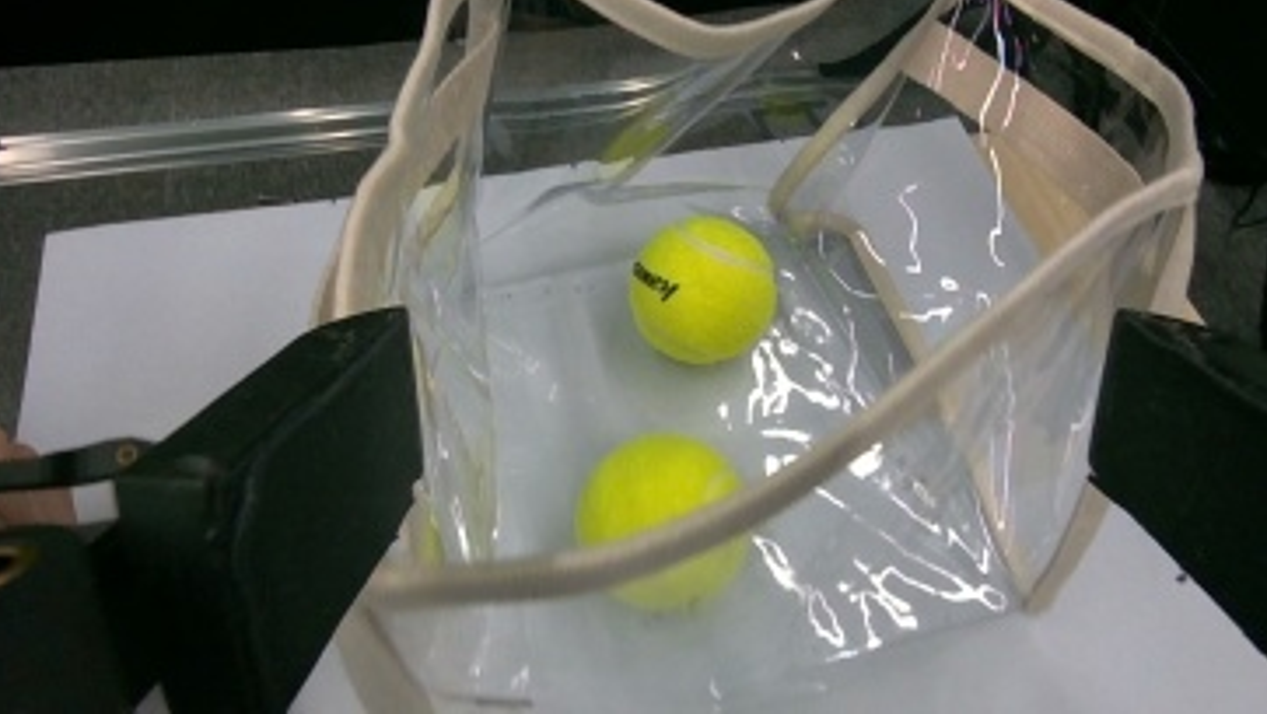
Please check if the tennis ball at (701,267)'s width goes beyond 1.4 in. Yes.
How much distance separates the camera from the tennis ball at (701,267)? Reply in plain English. The distance between the lens and the tennis ball at (701,267) is 12.9 in.
